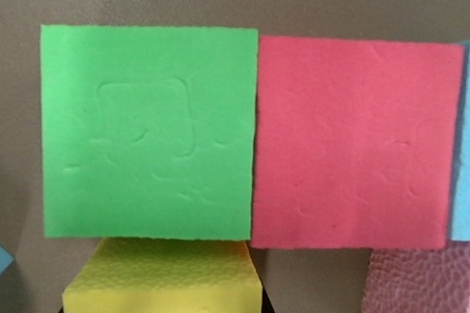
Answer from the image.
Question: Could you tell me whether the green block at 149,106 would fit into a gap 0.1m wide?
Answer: yes

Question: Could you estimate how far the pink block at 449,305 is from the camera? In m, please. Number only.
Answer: 0.131

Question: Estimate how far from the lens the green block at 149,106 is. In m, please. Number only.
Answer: 0.113

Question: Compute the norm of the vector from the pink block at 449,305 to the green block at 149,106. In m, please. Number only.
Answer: 0.117

